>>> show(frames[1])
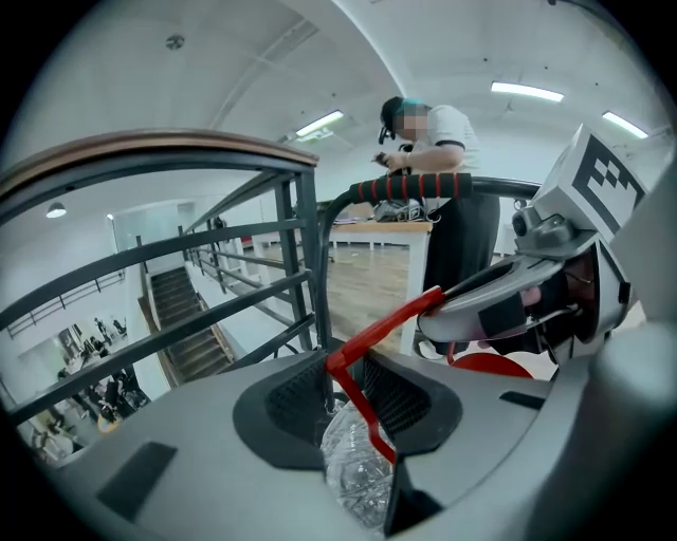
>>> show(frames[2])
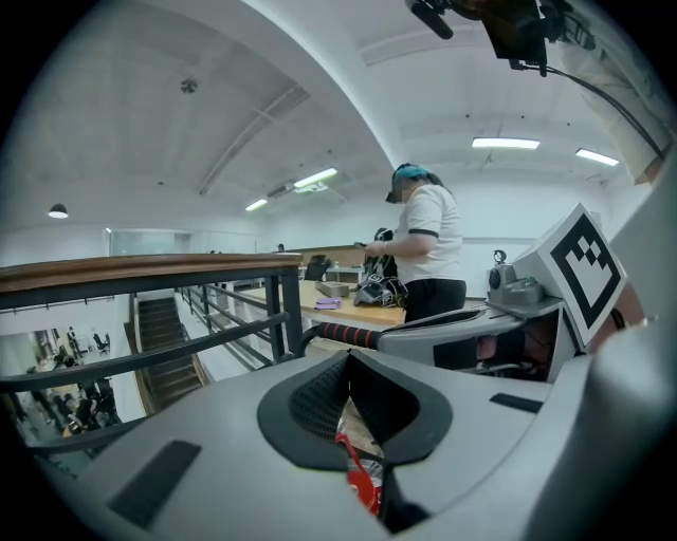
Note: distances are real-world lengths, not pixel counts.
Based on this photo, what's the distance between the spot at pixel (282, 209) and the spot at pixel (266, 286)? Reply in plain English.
The distance is about 6.11m.
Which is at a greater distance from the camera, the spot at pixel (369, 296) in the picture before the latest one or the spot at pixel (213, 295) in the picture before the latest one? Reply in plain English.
That's the spot at pixel (213, 295) in the picture before the latest one.
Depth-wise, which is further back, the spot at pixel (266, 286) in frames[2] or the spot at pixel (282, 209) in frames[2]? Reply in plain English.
I'd go with the spot at pixel (282, 209) in frames[2].
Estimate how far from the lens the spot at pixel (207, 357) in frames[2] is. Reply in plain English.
Somewhere near 1.66m.
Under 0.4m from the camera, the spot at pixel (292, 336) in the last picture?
no
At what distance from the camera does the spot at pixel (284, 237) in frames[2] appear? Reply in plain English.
6.03m from the camera.
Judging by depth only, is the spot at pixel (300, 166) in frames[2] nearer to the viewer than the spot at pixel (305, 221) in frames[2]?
yes
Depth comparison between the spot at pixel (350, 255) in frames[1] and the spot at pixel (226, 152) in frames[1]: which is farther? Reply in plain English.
The spot at pixel (350, 255) in frames[1], it's more distant.
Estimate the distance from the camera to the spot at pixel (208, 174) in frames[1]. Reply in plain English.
Close to 3.83m.
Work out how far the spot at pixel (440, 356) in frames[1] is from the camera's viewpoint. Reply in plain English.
It's roughly 0.81m from the lens.
